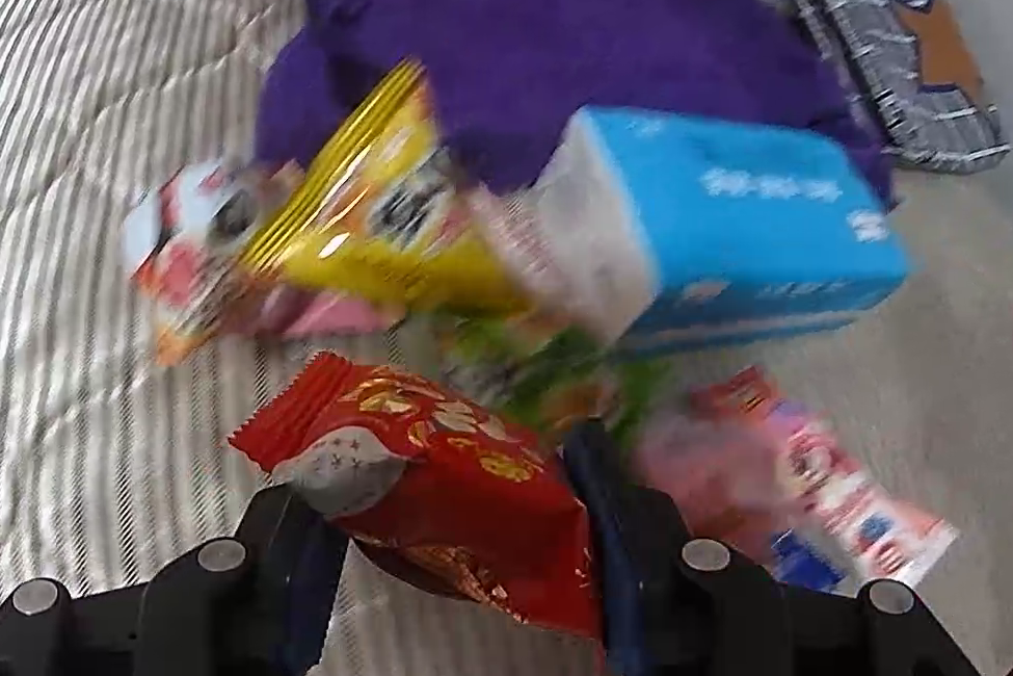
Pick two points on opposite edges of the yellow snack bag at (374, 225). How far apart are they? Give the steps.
Actual size ≈ 6.2 cm
Edge pixels: (266, 275), (458, 188)
Size in the image = sqrt((458 - 266)^2 + (275 - 188)^2) = 211 px
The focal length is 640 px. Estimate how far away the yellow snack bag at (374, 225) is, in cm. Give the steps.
Distance = focal length * actual size / size in the image = 640 * 6.2 / 211 = 18.8 cm
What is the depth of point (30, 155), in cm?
23.7
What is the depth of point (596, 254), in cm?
23.2
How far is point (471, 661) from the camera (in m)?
0.171
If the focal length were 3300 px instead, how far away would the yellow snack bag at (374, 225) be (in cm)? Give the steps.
Distance = focal length * actual size / size in the image = 3300 * 6.2 / 211 = 97.0 cm
